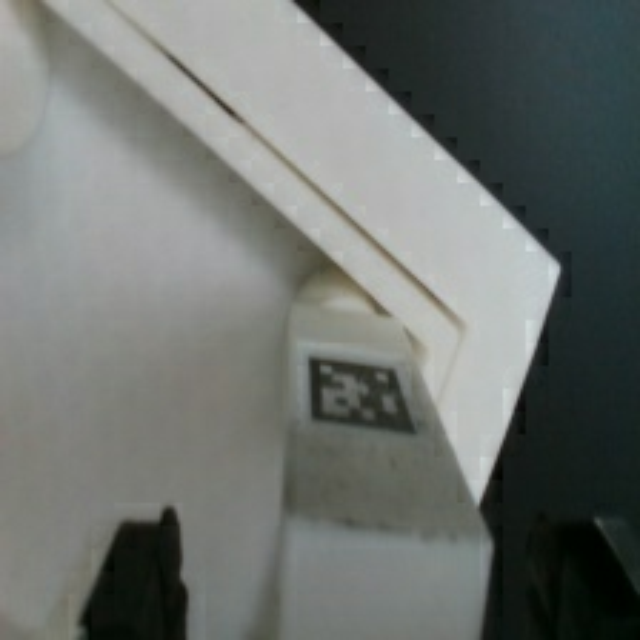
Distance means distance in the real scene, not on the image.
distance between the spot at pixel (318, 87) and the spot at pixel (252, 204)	3.9 centimeters
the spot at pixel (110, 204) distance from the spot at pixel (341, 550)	11.0 centimeters
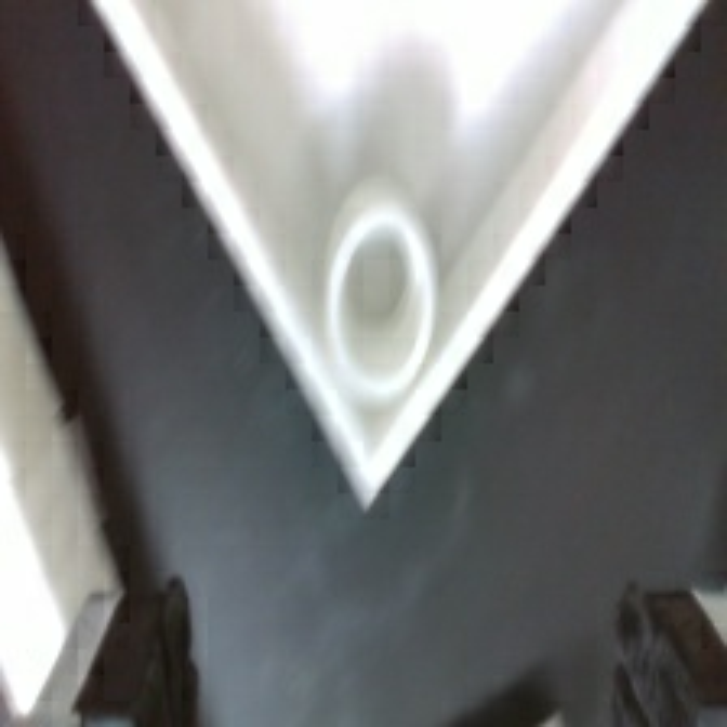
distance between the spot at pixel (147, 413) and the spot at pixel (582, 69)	16.4 centimeters
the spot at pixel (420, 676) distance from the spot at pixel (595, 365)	10.0 centimeters
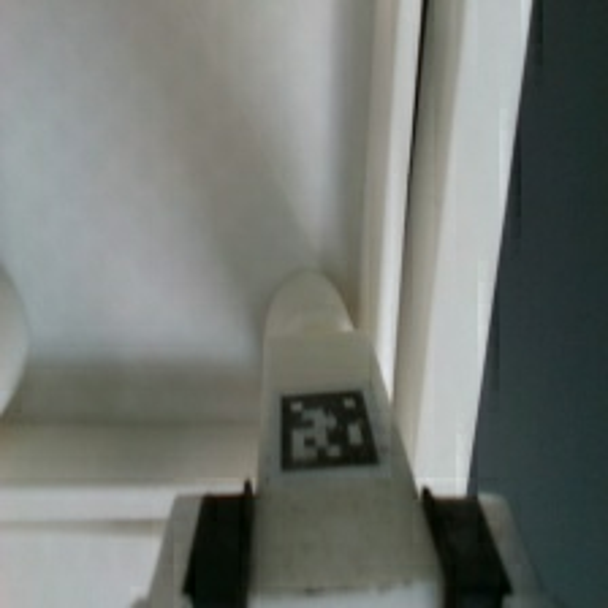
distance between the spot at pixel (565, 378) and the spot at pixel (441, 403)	7.5 centimeters
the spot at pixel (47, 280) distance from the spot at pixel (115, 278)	2.2 centimeters
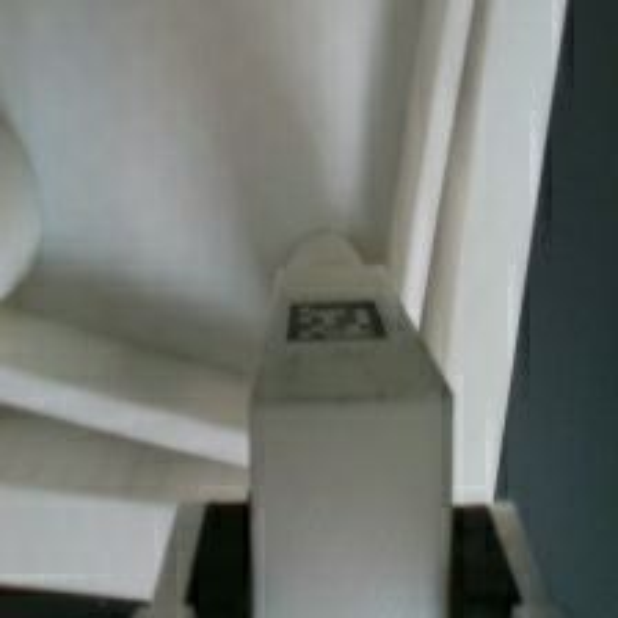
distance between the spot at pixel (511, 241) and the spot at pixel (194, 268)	10.2 centimeters
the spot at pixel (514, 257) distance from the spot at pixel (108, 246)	13.0 centimeters
